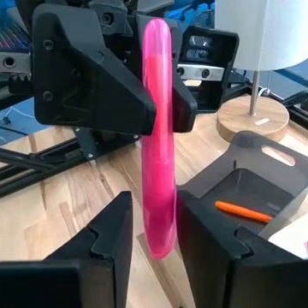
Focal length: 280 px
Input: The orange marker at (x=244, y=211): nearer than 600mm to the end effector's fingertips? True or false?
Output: True
